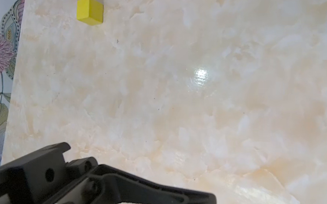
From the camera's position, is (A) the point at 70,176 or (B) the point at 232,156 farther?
(B) the point at 232,156

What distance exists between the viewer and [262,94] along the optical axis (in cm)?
26.9

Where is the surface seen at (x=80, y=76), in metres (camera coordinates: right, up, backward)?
(-0.146, 0.039, -0.456)

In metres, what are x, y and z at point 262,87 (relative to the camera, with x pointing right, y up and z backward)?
(0.111, 0.014, -0.269)

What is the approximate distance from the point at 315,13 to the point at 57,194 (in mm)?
271

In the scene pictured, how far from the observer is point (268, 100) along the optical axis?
264 mm

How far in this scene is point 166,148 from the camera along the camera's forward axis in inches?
13.28

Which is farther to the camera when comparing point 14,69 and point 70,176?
point 14,69

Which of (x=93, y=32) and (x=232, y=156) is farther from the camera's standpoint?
(x=93, y=32)

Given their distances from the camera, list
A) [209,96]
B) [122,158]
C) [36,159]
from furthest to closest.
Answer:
[122,158] > [209,96] > [36,159]

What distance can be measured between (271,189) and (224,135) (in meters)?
0.076

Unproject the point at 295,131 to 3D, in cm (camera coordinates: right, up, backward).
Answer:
(13.8, -2.9, -24.5)

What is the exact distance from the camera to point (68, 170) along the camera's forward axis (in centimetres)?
13.7

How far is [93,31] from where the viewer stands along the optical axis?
0.442 metres

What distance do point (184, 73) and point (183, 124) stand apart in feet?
0.205

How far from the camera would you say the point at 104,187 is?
0.442 feet

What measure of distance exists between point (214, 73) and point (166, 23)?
0.102 metres

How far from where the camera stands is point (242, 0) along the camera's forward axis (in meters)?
0.293

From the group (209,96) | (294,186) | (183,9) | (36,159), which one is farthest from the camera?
(183,9)

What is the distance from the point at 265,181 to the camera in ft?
0.844

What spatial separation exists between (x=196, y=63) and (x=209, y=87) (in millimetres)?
36

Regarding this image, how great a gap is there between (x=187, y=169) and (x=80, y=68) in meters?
0.265

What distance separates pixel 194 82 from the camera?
12.61 inches
